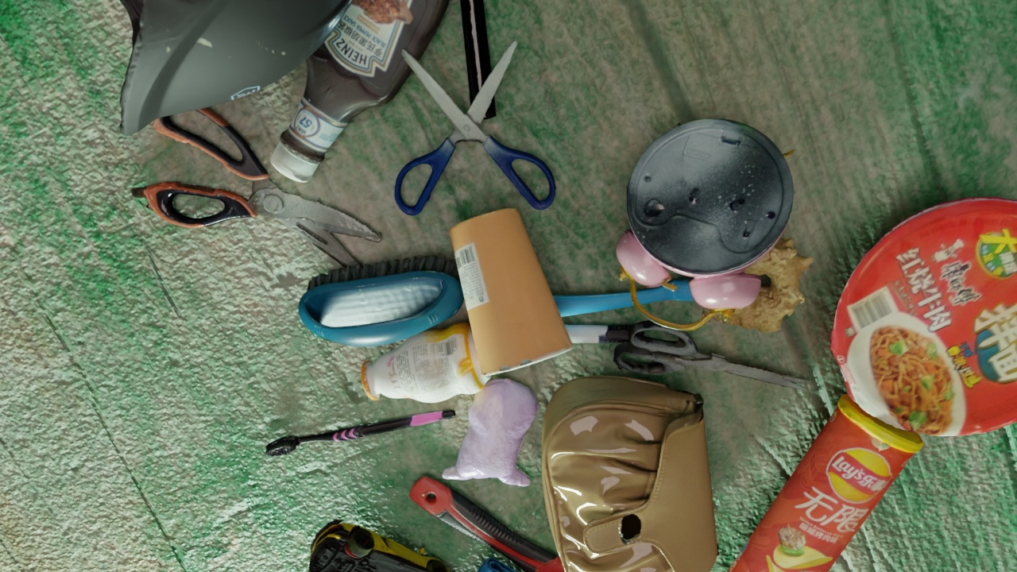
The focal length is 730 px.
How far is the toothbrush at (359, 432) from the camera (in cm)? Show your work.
Edges: (265, 449), (455, 411)
Actual size across the line of sight ~ 18.2 cm
Size in pixels = sqrt((455 - 265)**2 + (449 - 411)**2) = 194 px
Depth = focal length * actual size / size in pixels = 730 * 18.2 / 194 = 68.5 cm
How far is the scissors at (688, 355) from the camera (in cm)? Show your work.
Edges: (613, 360), (805, 380)
Actual size across the line of sight ~ 16.3 cm
Size in pixels = sqrt((805 - 613)**2 + (380 - 360)**2) = 193 px
Depth = focal length * actual size / size in pixels = 730 * 16.3 / 193 = 61.7 cm
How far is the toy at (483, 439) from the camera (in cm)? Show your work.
Edges: (506, 377), (506, 484)
Actual size across the line of sight ~ 9.6 cm
Size in pixels = 484 - 377 = 107 px
Depth = focal length * actual size / size in pixels = 730 * 9.6 / 107 = 65.5 cm
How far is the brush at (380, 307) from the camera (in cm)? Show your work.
Edges: (299, 317), (461, 290)
Actual size across the line of sight ~ 13.7 cm
Size in pixels = sqrt((461 - 299)**2 + (317 - 290)**2) = 164 px
Depth = focal length * actual size / size in pixels = 730 * 13.7 / 164 = 61.0 cm
